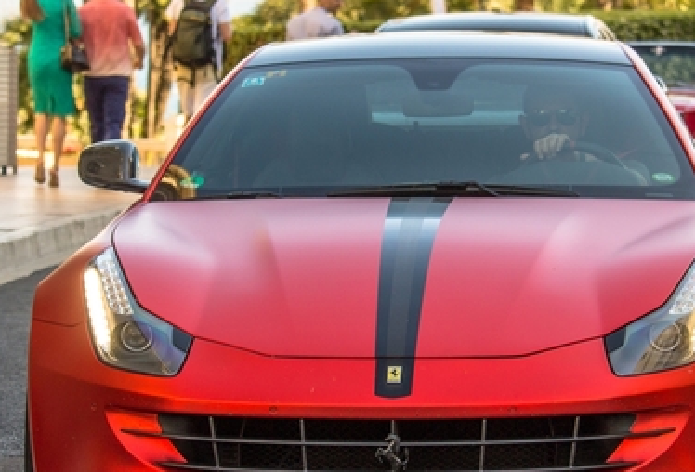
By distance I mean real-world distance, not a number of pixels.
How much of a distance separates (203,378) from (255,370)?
4.9 inches

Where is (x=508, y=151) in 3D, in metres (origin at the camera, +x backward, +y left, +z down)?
(-6.39, -0.47, -0.25)

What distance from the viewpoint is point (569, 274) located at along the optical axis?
17.7ft

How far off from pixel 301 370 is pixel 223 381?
0.60 feet

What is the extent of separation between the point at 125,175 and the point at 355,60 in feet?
2.65

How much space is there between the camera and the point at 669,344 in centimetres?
520

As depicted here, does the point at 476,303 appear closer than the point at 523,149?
Yes

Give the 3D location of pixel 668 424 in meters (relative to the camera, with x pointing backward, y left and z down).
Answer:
(-5.10, -0.74, 0.44)

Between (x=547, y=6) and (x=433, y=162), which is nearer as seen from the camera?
(x=433, y=162)

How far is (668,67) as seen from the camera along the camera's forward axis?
65.1ft

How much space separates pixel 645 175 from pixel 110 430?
191cm

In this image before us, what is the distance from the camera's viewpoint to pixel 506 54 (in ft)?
22.5

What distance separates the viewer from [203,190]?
6379mm

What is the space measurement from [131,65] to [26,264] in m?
4.98

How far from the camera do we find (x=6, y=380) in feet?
29.8

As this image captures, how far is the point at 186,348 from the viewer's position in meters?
5.23

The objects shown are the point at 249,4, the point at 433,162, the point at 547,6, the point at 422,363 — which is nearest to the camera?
the point at 422,363

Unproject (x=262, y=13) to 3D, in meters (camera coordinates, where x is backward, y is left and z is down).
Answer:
(-67.44, 2.59, -6.81)

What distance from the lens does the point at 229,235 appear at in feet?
18.9

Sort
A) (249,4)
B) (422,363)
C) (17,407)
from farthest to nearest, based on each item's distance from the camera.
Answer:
(249,4) > (17,407) > (422,363)

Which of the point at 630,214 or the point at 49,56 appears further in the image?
the point at 49,56

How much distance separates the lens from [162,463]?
5.18m

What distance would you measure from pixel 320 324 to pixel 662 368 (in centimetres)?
81
